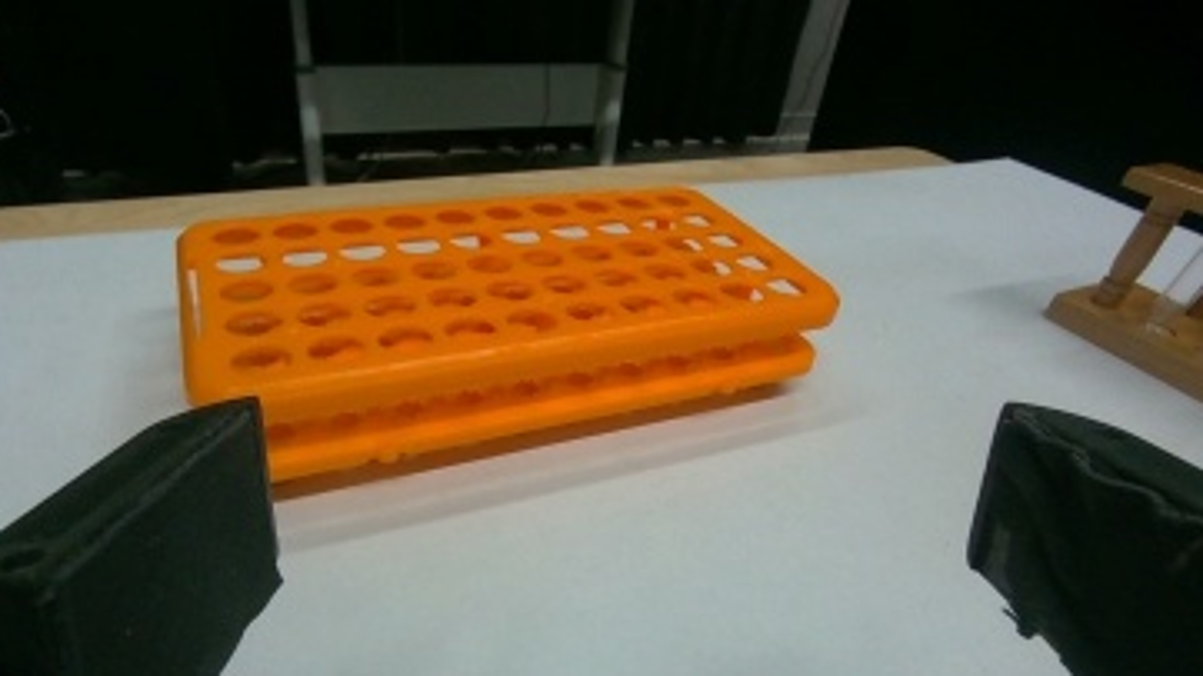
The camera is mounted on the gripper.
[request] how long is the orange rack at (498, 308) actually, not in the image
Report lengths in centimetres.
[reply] 24.0cm
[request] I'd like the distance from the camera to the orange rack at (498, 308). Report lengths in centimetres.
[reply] 26.2cm
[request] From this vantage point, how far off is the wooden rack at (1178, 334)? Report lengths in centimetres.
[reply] 36.9cm
